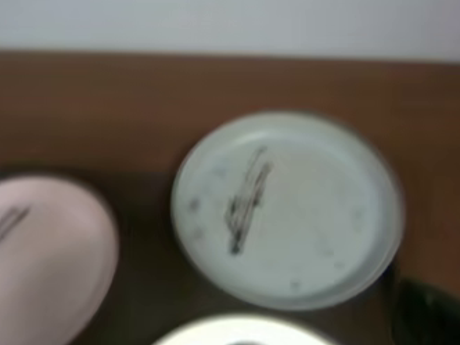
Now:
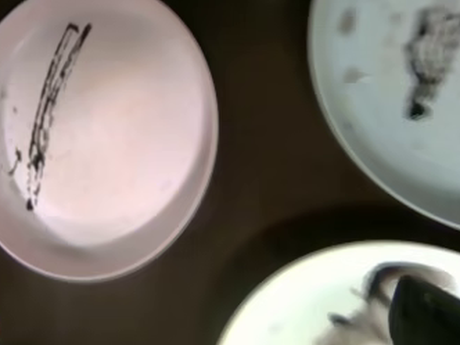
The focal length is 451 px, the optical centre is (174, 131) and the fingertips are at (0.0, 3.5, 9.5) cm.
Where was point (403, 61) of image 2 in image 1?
[225, 225]
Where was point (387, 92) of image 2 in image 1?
[218, 241]
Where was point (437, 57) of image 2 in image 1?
[241, 222]
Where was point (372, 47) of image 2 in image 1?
[207, 218]
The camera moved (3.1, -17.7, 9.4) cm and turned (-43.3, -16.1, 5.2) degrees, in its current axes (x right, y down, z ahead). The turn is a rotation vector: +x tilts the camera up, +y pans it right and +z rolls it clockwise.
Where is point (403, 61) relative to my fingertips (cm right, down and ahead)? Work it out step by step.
Match in image 1: (225, 225)
Lens distortion: small
Corrected for the turn = (225, 225) rotated by (43.3, 16.1, -5.2) degrees = (380, -171)
Disparity in y = -171 - 61 = -232 px
Pixels from centre = -171 - 131 = -302 px
Depth = (focal length · move down - pixels from centre · move ahead) / disparity = (451 · (-17.7) - (-302) · 9.4) / (-232) = (-7982.7 - (-2838.8)) / (-232) = -5143.9 / (-232) = 22.2 cm
Right of the camera = (x - centre x) · depth / focal length = (403 - 174) · 22.2 / 451 = 11.3 cm
Down from the camera = (y - centre y) · depth / focal length = (61 - 131) · 22.2 / 451 = -3.4 cm
Offset = (right, down, depth) - fingertips = (11.3, -3.4, 22.2) - (0.0, 3.5, 9.5) = (11.3, -6.9, 12.7) cm
If I closed now, would that point be between the fingertips? no
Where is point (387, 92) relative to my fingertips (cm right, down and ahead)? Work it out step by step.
Match in image 1: (218, 241)
Lens distortion: small
Corrected for the turn = (218, 241) rotated by (43.3, 16.1, -5.2) degrees = (369, -147)
Disparity in y = -147 - 92 = -239 px
Pixels from centre = -147 - 131 = -278 px
Depth = (focal length · move down - pixels from centre · move ahead) / disparity = (451 · (-17.7) - (-278) · 9.4) / (-239) = (-7982.7 - (-2613.2)) / (-239) = -5369.5 / (-239) = 22.5 cm
Right of the camera = (x - centre x) · depth / focal length = (387 - 174) · 22.5 / 451 = 10.6 cm
Down from the camera = (y - centre y) · depth / focal length = (92 - 131) · 22.5 / 451 = -1.9 cm
Offset = (right, down, depth) - fingertips = (10.6, -1.9, 22.5) - (0.0, 3.5, 9.5) = (10.6, -5.4, 13.0) cm
If I closed now, would that point be between the fingertips? no
